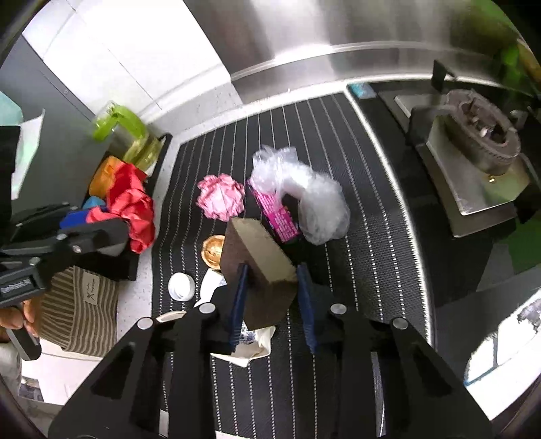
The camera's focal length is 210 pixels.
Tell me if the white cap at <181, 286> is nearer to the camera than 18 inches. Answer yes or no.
yes
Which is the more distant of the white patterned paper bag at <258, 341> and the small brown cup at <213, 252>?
small brown cup
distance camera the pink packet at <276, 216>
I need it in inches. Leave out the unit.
7.1
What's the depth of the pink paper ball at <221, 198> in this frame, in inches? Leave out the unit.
8.1
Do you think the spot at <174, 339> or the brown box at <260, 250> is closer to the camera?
spot at <174, 339>
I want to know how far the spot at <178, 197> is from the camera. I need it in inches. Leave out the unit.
11.2
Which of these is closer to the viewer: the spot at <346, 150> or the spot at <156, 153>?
spot at <346, 150>
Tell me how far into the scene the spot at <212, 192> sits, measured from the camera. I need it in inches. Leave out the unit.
8.0
